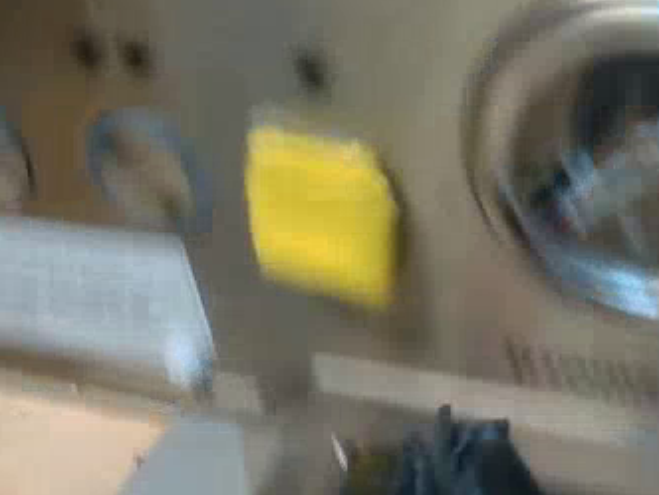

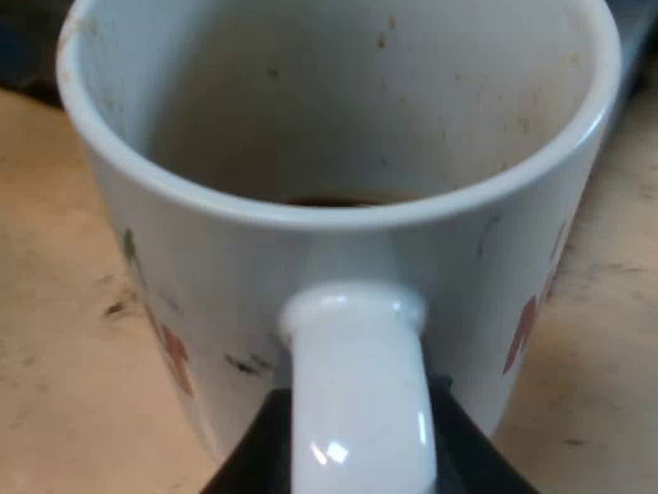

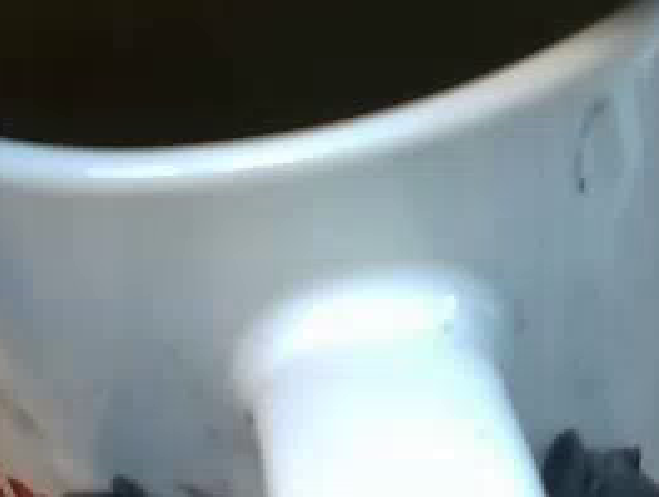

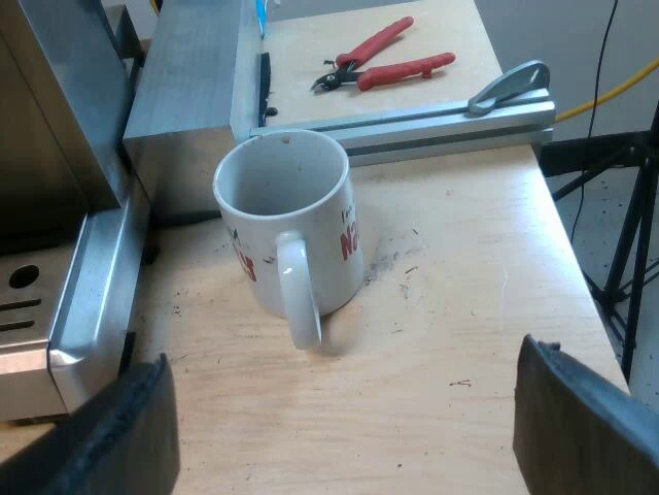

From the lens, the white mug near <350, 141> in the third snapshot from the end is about 178 mm away.
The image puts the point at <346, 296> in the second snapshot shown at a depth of 100 mm.
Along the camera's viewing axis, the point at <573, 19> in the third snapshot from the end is 124 mm out.
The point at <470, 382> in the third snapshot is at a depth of 108 mm.
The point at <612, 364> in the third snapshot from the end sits 282 mm from the camera.
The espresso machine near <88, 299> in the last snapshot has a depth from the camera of 383 mm.
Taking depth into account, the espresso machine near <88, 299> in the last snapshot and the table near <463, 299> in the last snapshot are 235 mm apart.
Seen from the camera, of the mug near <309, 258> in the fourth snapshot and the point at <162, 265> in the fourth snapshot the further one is the point at <162, 265> in the fourth snapshot.
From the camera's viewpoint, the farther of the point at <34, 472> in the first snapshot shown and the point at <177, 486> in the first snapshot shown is the point at <34, 472> in the first snapshot shown.
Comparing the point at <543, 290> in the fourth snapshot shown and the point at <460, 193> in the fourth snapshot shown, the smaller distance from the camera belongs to the point at <543, 290> in the fourth snapshot shown.
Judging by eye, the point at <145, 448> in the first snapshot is 530 mm from the camera.
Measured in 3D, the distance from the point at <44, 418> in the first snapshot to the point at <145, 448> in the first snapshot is 57 mm.
